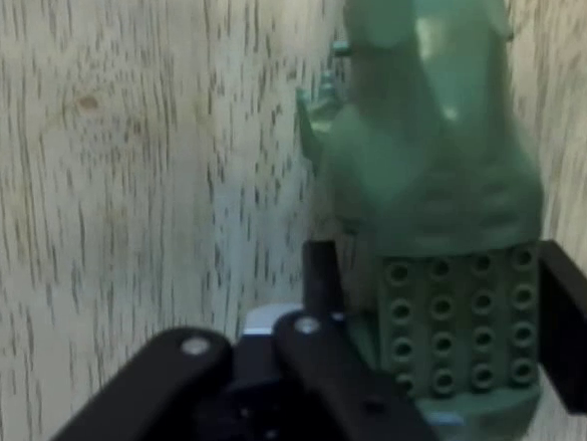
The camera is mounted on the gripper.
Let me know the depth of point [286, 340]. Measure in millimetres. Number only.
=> 121
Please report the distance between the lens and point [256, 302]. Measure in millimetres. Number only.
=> 196
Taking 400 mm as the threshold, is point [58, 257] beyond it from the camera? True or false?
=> false
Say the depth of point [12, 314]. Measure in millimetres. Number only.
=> 187
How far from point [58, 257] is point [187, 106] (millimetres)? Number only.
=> 50
